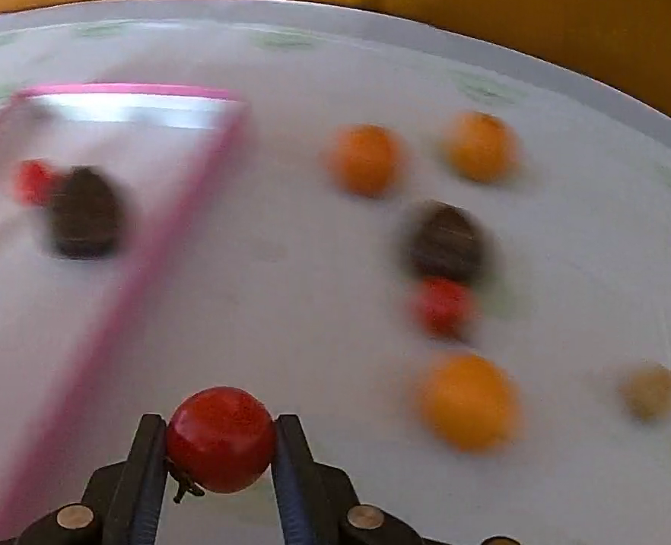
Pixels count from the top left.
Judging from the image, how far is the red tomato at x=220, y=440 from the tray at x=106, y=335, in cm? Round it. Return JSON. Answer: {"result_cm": 11}
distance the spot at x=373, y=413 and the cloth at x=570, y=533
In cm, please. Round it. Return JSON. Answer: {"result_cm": 10}
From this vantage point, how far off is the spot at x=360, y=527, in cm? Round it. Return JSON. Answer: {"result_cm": 8}
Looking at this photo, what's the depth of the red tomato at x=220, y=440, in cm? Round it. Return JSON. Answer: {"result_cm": 10}
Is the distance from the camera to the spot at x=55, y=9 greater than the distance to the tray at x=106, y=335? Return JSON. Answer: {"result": true}
